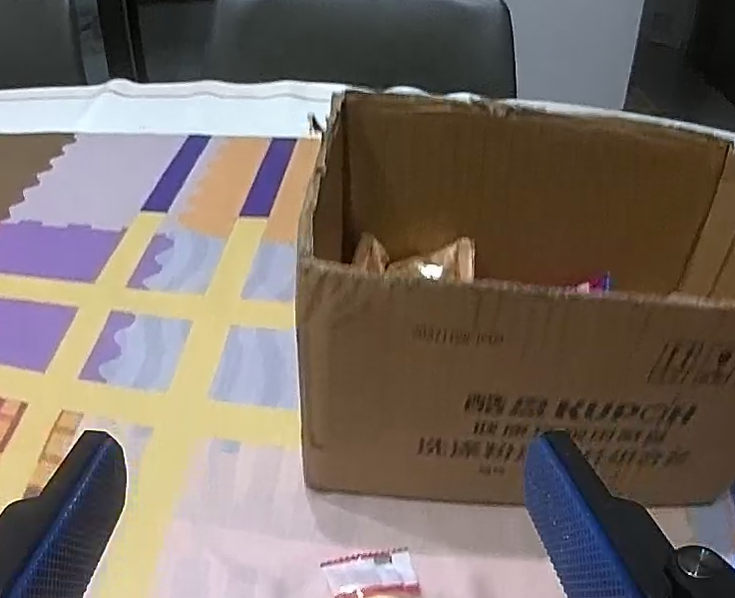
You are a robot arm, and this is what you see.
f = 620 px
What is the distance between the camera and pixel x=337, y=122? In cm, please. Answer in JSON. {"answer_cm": 29.1}
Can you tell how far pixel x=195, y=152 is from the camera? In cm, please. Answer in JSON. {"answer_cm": 55.5}
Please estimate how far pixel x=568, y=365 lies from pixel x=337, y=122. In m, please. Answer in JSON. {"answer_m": 0.159}
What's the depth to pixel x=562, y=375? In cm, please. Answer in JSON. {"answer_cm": 22.4}
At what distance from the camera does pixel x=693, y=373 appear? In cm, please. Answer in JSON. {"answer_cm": 21.7}
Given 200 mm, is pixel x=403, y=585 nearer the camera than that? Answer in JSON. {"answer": false}
